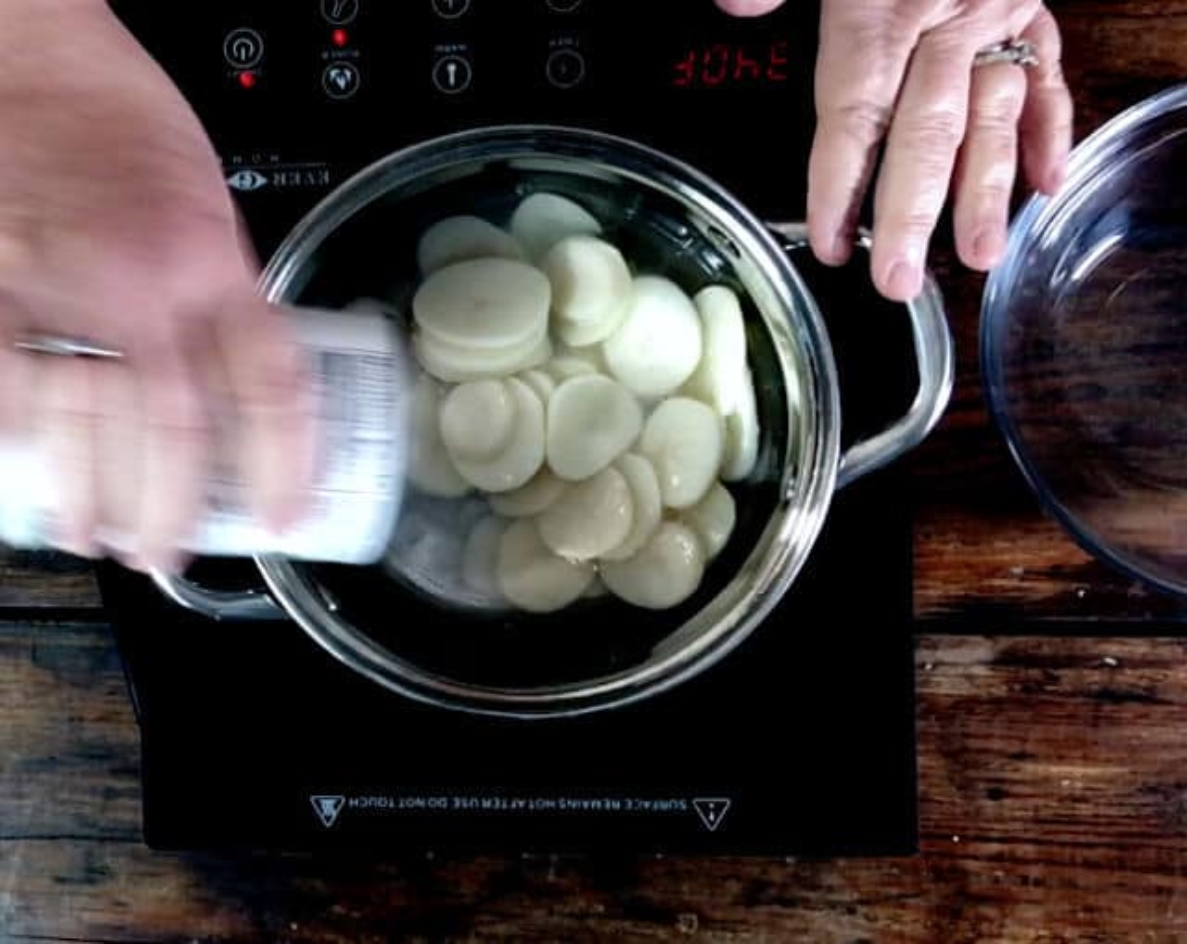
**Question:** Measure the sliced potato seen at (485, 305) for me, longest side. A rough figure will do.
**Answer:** about 2 in

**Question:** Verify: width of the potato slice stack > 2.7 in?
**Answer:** yes

